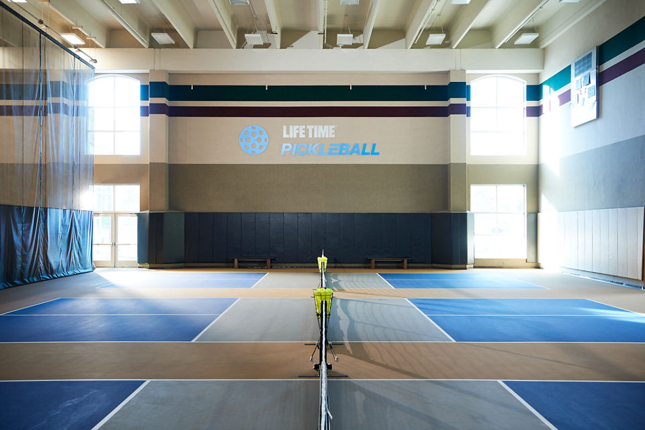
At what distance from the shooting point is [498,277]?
1363 centimetres

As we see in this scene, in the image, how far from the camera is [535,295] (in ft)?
32.8

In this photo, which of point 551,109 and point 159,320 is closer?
point 159,320

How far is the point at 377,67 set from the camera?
52.9ft

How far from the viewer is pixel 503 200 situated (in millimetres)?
16750

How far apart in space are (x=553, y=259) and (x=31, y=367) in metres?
15.7

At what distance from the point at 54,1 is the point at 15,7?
1.13 meters

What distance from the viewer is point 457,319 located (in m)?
7.50

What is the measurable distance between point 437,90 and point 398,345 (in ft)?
42.5

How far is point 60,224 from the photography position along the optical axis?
13289 millimetres

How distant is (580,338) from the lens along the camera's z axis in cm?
623

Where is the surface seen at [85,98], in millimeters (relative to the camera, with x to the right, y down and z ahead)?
(-8258, -4064, 14766)

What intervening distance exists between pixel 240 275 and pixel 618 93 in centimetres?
1258

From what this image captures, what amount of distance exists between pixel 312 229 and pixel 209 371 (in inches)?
459

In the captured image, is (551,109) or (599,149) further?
(551,109)

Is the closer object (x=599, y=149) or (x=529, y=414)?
(x=529, y=414)

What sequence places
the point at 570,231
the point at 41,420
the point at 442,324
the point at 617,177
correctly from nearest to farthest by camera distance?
the point at 41,420, the point at 442,324, the point at 617,177, the point at 570,231

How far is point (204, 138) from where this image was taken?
54.3ft

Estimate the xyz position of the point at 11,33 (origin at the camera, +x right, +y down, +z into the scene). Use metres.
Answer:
(-8.14, -4.73, 11.07)

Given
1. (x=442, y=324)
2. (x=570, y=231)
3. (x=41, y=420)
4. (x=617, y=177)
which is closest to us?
(x=41, y=420)

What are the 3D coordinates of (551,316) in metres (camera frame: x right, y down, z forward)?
(4.19, 1.86, 7.73)

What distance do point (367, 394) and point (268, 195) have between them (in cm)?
1282

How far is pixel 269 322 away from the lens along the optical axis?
719 centimetres
